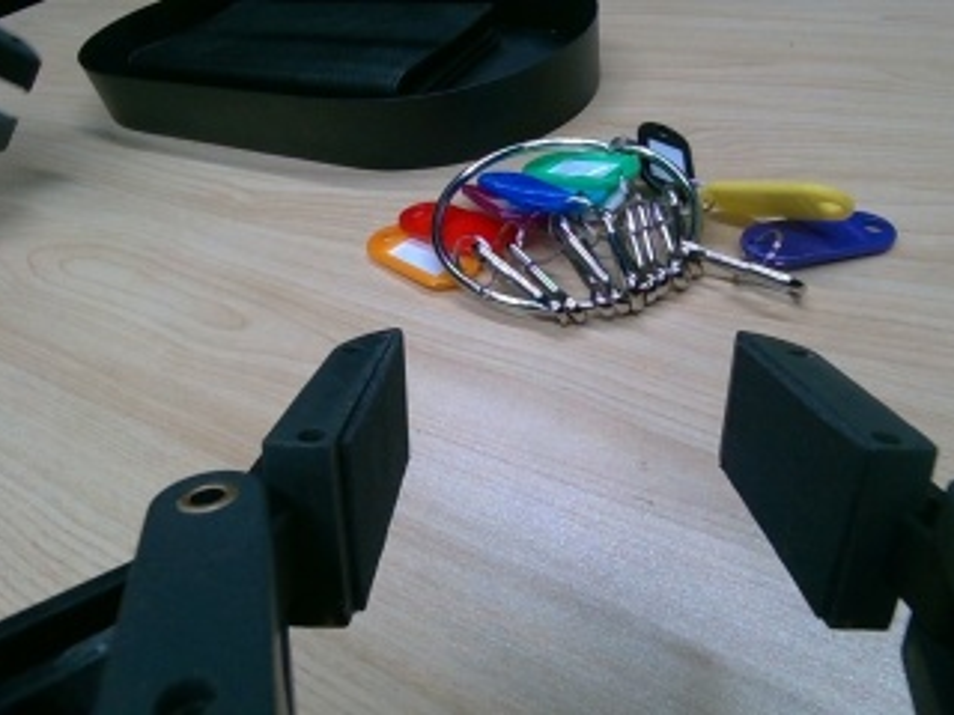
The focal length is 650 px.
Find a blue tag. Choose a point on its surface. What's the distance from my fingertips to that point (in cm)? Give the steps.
Where the fingertips would meet: pixel (565, 394), depth ≈ 11.2 cm
Blue tag: pixel (785, 245), depth ≈ 19.4 cm
Forward = object depth - fingertip depth = 19.4 - 11.2 = 8.2 cm
Right of the fingertips ≈ 7.2 cm
Down from the fingertips ≈ -4.0 cm
Distance = √(forward² + right² + down²) = √(8.2² + 7.2² + (-4.0)²) = 11.6 cm
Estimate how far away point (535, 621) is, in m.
0.13
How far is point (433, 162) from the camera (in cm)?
26.5
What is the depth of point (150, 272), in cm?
23.7
